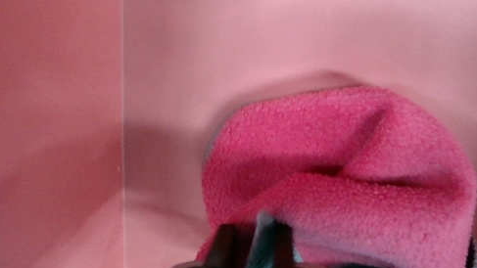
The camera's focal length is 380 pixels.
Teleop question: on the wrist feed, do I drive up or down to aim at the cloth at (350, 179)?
up

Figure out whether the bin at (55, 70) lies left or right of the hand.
left

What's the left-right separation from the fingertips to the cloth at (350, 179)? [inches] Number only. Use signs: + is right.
1.5

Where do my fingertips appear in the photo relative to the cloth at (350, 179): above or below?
below

